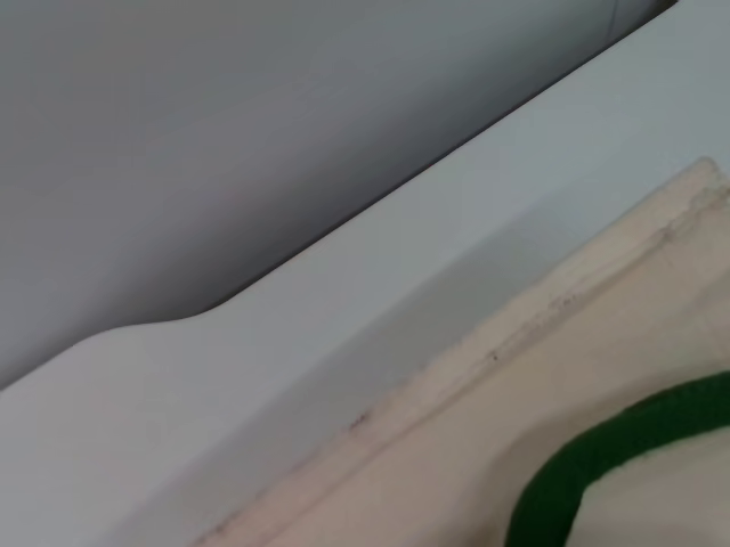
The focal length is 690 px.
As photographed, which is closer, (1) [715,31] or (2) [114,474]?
(2) [114,474]

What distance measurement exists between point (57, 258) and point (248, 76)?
10.3 cm

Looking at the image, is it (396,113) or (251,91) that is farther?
(396,113)

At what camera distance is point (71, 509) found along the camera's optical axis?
274 millimetres

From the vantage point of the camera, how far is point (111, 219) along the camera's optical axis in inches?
10.87

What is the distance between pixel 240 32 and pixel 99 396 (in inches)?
6.34

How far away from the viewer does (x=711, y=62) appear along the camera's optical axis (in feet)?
1.167

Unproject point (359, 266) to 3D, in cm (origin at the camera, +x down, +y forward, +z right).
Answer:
(-0.5, 31.9, 0.1)

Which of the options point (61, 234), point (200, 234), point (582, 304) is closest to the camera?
point (582, 304)

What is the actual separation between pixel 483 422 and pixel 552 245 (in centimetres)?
12.9

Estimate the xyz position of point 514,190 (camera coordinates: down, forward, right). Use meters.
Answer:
(-0.041, 0.331, 0.075)

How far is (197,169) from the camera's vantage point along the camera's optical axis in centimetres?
28.6

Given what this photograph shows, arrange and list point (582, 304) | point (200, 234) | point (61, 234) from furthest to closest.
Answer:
point (200, 234)
point (61, 234)
point (582, 304)

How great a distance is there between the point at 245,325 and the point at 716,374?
0.610 feet

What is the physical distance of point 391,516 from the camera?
0.201m

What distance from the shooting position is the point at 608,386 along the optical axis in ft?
0.708

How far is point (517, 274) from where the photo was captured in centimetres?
30.8

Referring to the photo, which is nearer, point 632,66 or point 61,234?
point 61,234

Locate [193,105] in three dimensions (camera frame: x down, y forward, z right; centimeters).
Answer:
(-6.5, 26.3, -6.2)

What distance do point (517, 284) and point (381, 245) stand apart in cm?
6.4

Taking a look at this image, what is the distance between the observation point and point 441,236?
0.323m

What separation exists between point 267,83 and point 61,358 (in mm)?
150

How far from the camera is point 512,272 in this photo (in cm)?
30.9
